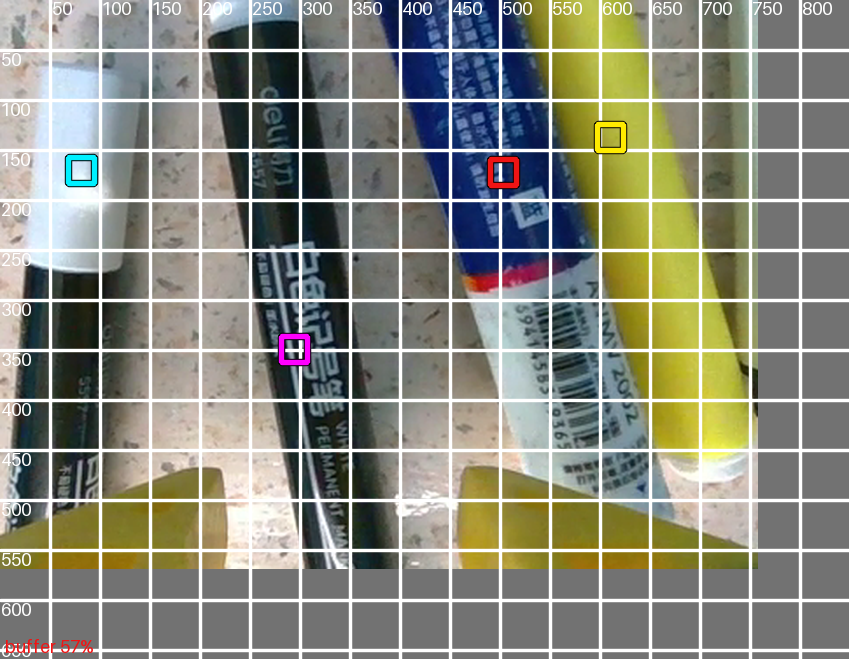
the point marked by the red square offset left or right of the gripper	Right: 22 millimetres
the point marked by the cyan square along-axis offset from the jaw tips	28 millimetres
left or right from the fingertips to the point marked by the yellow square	Right
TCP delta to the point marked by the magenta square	Left: 7 millimetres, up: 14 millimetres, forward: 16 millimetres
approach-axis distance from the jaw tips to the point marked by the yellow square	22 millimetres
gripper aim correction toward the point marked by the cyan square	Left: 39 millimetres, up: 38 millimetres
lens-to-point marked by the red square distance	92 millimetres
